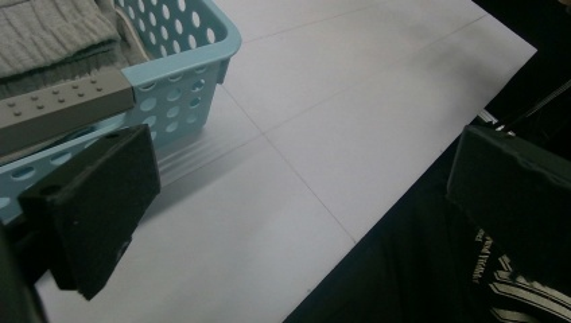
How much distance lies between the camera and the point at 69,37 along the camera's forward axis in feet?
0.545

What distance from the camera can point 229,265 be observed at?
0.173 metres

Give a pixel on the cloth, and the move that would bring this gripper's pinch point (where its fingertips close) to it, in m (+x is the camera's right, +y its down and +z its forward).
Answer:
[54, 31], offset (-0.136, -0.069, 0.057)

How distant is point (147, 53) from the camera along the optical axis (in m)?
0.223

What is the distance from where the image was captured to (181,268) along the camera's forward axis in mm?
164

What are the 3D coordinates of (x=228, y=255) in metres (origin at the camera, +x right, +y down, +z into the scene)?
(-0.035, 0.056, 0.176)

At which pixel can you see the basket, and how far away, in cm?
(191, 63), 13.3 cm

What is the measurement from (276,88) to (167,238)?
156 millimetres

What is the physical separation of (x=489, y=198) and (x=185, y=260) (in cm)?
15.1

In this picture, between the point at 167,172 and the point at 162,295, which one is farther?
the point at 167,172

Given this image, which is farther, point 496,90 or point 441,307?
point 496,90

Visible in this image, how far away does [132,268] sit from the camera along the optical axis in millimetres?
156

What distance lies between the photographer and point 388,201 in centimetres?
23.9

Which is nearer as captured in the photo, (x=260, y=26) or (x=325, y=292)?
(x=325, y=292)

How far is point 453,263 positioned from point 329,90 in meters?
0.198

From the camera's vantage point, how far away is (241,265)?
176mm

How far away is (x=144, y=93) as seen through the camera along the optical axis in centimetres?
13.8

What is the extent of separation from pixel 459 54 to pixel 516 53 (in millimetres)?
156

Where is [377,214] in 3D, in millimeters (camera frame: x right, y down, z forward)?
(72, 41, 228)
